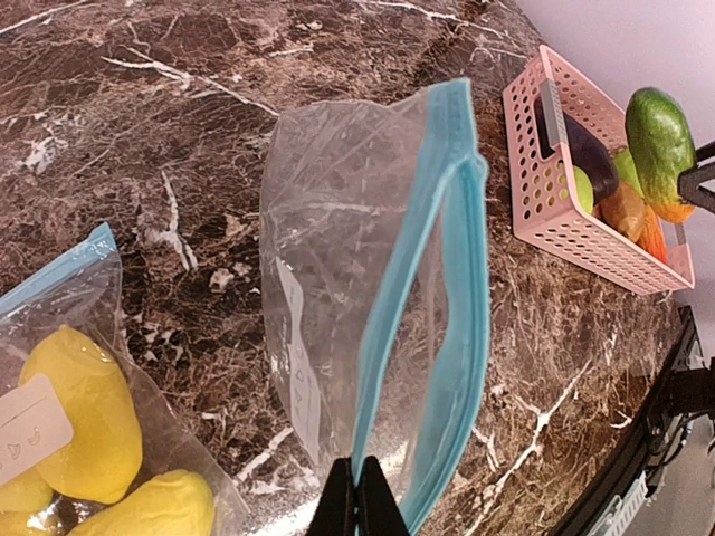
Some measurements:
How long would a straight line from the spot at x=94, y=34 to the spot at x=552, y=213 be (inches)? Answer in JSON.
Answer: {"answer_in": 16.2}
How long would a straight line from the spot at x=638, y=61 to the spot at x=339, y=47 be (inches)? Answer in JSON.
Answer: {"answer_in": 20.9}
How long would a straight line from the spot at x=83, y=410 to the spot at x=41, y=293 be (inches)? Answer in JSON.
Answer: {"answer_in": 3.1}
I need to know which of the spot at x=91, y=429 and the spot at x=638, y=61 is farther from the camera. Answer in JSON.
Answer: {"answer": "spot at x=638, y=61"}
